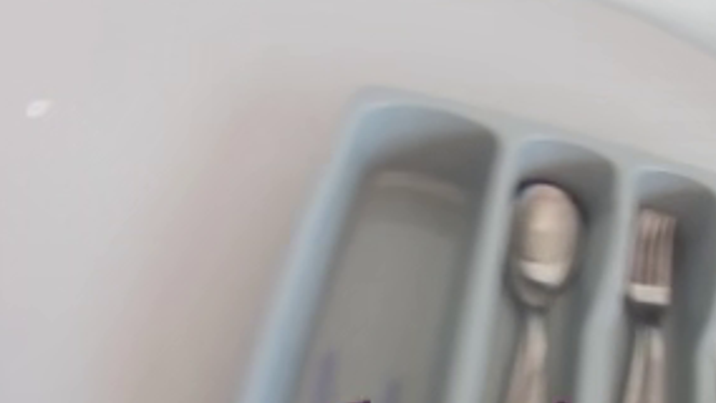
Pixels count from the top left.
[request] Is pixel (64, 306) more distant from the camera than 0.6 m?
[reply] nope
[request] How far back from the lens is the spoon at (533, 341)?
[reply] 0.278 m
[request] Please give distance of the fork at (646, 316) from the spoon at (533, 341).
[reply] 0.067 m
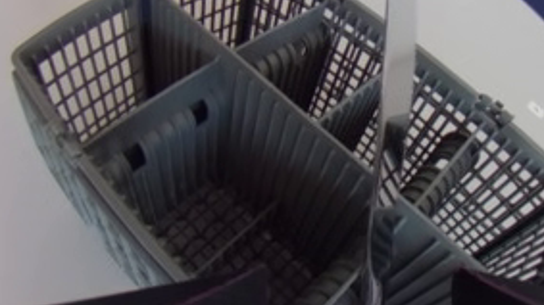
[request] Is pixel (327, 0) more distant from the camera than 0.1 m?
[reply] yep
[request] How far back from the lens is pixel (318, 93)?
[reply] 0.248 m
[request] Please give distance of pixel (318, 93) from pixel (348, 33).
[reply] 0.042 m
